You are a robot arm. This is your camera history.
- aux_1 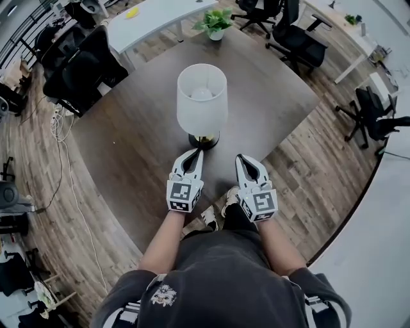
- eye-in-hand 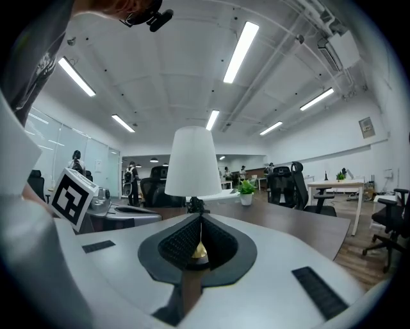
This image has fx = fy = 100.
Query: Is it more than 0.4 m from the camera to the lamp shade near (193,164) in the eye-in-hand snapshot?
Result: no
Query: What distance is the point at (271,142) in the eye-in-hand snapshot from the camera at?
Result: 4.41 m
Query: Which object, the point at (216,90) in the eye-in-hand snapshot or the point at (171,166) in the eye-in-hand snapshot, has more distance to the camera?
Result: the point at (216,90) in the eye-in-hand snapshot
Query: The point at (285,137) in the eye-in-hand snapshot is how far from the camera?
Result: 3.59 m
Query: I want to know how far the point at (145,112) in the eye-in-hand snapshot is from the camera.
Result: 2.97 m
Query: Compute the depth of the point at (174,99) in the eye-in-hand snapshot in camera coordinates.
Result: 2.63 m
